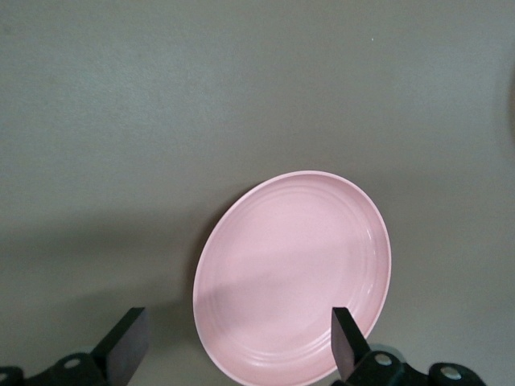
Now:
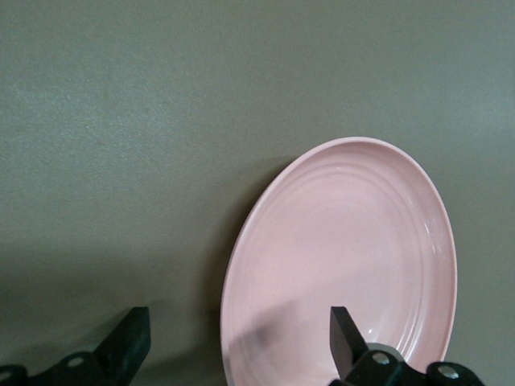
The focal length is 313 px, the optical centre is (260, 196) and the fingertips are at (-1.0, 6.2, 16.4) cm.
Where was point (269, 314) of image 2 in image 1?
[235, 280]
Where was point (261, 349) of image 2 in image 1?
[226, 303]
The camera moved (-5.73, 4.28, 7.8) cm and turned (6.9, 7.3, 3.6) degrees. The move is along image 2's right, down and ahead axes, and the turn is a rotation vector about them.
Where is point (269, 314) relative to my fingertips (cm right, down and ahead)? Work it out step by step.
Same point in image 1: (235, 280)
Lens distortion: small
Without the rotation = (235, 280) rotated by (-6.9, -7.3, -3.6) degrees = (199, 327)
Parallax in x = 199 - 269 = -70 px
Pixels from centre = 199 - 260 = -61 px
Depth = (focal length * move right - pixels from centre * move ahead) / parallax = (313 * (-5.73) - (-61) * 7.8) / (-70) = (-1793.49 - (-475.8)) / (-70) = -1317.69 / (-70) = 18.8 cm
Right of the camera = (x - centre x) * depth / focal length = (269 - 260) * 18.8 / 313 = 0.5 cm
Down from the camera = (y - centre y) * depth / focal length = (314 - 196) * 18.8 / 313 = 7.1 cm
Offset = (right, down, depth) - fingertips = (0.5, 7.1, 18.8) - (-1.0, 6.2, 16.4) = (1.5, 0.9, 2.4) cm
Is that point where the fingertips would close? no
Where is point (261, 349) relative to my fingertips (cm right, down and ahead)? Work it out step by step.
Same point in image 1: (226, 303)
Lens distortion: small
Without the rotation = (226, 303) rotated by (-6.9, -7.3, -3.6) degrees = (191, 353)
Parallax in x = 191 - 261 = -70 px
Pixels from centre = 191 - 260 = -69 px
Depth = (focal length * move right - pixels from centre * move ahead) / parallax = (313 * (-5.73) - (-69) * 7.8) / (-70) = (-1793.49 - (-538.2)) / (-70) = -1255.29 / (-70) = 17.9 cm
Right of the camera = (x - centre x) * depth / focal length = (261 - 260) * 17.9 / 313 = 0.1 cm
Down from the camera = (y - centre y) * depth / focal length = (349 - 196) * 17.9 / 313 = 8.7 cm
Offset = (right, down, depth) - fingertips = (0.1, 8.7, 17.9) - (-1.0, 6.2, 16.4) = (1.1, 2.5, 1.5) cm
Is that point where the fingertips would close? no
